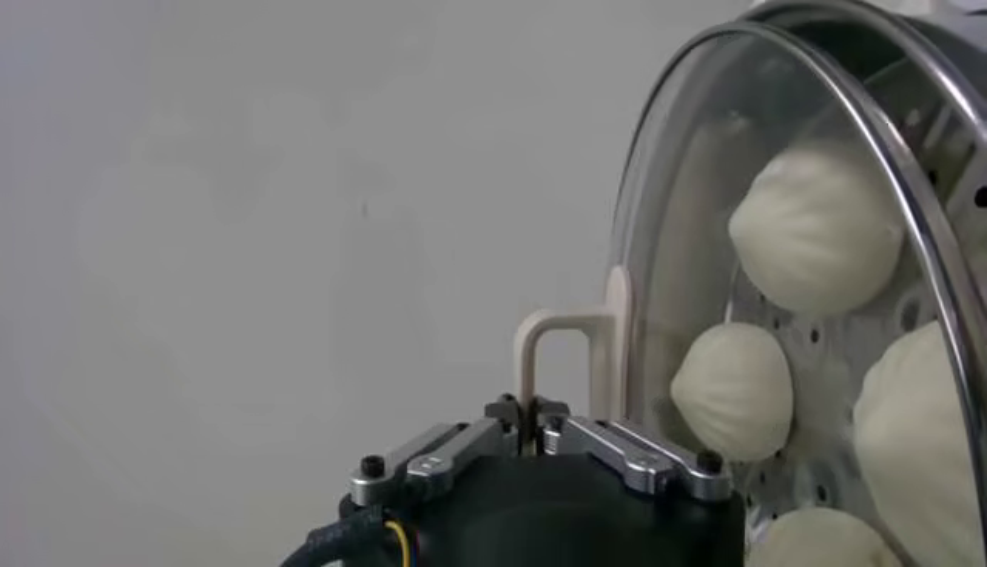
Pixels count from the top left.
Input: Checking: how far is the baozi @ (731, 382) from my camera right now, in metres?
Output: 0.266m.
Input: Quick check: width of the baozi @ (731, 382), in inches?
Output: 2.5in.
